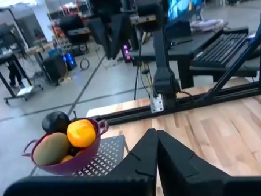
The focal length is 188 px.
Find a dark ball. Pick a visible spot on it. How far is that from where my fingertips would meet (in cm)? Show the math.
Where the fingertips would meet: at (157, 137), depth ≈ 11.0 cm
Dark ball: at (56, 121), depth ≈ 40.6 cm
Ahead = object depth − fingertip depth = 40.6 − 11.0 = 29.6 cm
Right of the fingertips ≈ -19.1 cm
Down from the fingertips ≈ 1.8 cm
Distance = √(ahead² + right² + down²) = √(29.6² + (-19.1)² + 1.8²) = 35.3 cm
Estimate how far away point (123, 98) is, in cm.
289.0
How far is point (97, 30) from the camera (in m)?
0.33
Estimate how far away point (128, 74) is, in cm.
369.6
